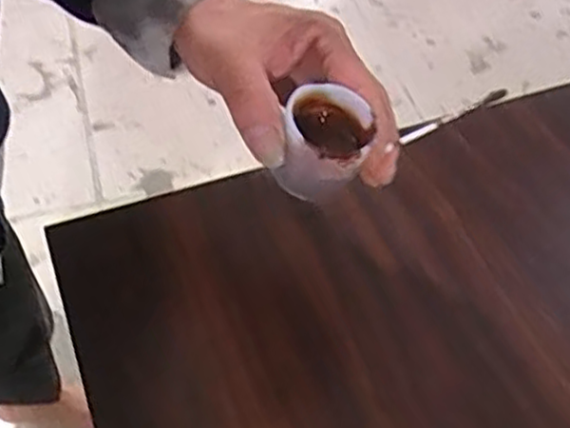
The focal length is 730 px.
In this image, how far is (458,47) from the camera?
197.4 cm

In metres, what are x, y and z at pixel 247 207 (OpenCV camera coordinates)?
(-0.028, -0.005, 0.545)

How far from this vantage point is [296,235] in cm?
53.0

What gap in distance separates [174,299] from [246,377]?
0.256ft

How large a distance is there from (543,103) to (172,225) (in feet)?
1.097

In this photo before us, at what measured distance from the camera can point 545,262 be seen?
20.83 inches

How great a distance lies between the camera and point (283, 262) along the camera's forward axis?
0.515 metres

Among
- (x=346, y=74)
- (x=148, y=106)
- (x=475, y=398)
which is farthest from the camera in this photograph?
(x=148, y=106)

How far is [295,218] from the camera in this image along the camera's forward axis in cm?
53.9

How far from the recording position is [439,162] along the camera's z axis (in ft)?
1.912

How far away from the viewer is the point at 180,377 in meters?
0.460

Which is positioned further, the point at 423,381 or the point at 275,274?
the point at 275,274

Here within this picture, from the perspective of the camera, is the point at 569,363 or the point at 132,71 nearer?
the point at 569,363

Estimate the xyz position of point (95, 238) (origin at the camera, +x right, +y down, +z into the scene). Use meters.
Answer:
(-0.136, 0.017, 0.528)

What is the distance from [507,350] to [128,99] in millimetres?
1503

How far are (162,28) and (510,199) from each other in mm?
300

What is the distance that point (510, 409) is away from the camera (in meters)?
0.454

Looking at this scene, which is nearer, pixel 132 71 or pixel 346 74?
pixel 346 74

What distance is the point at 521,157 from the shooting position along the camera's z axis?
23.18 inches

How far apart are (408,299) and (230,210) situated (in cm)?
14.6

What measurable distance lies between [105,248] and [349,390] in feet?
0.657

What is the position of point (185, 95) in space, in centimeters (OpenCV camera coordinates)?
(-25.1, -30.0, 185.7)

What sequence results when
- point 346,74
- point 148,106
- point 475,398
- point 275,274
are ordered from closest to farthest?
1. point 346,74
2. point 475,398
3. point 275,274
4. point 148,106
